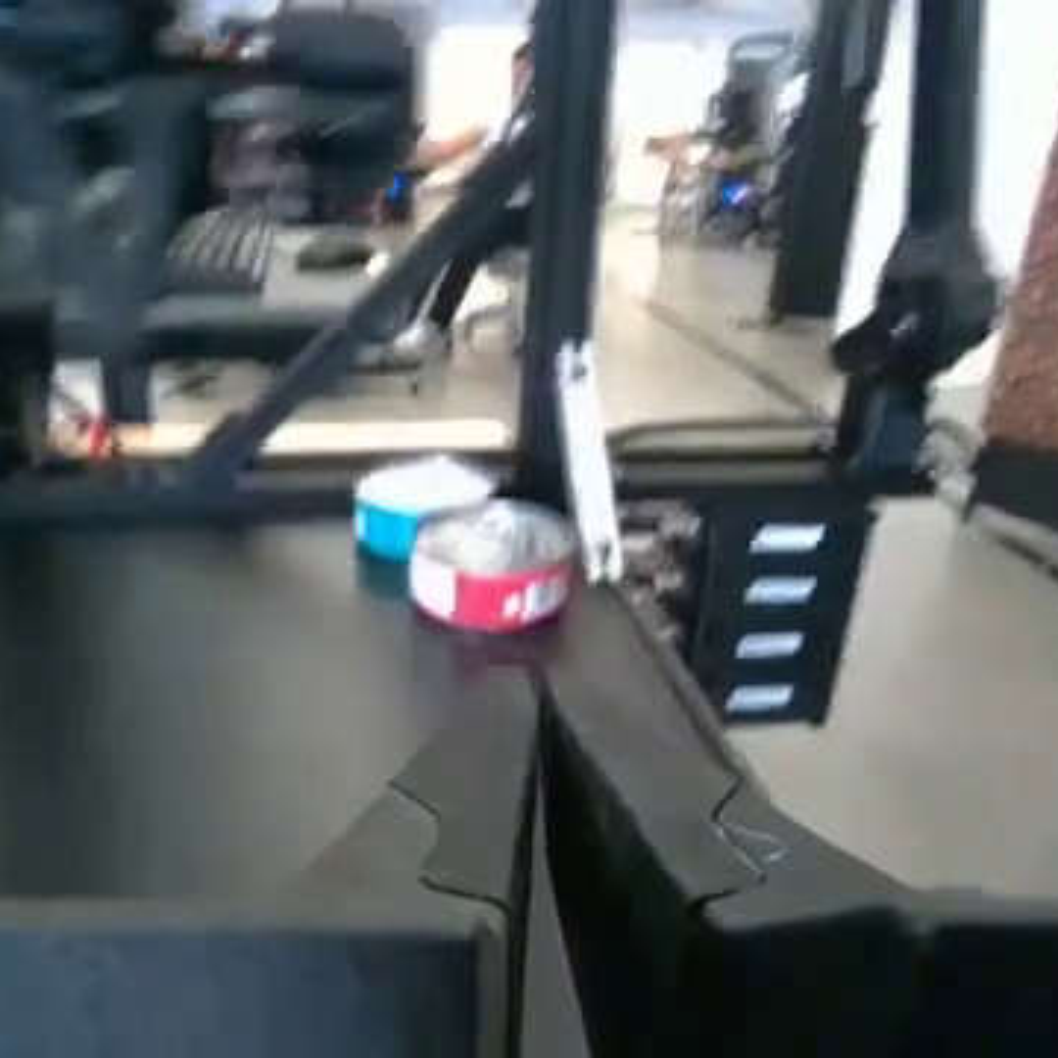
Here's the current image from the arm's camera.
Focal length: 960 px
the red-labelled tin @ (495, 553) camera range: 48.3 centimeters
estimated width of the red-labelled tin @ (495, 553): 8.4 centimeters
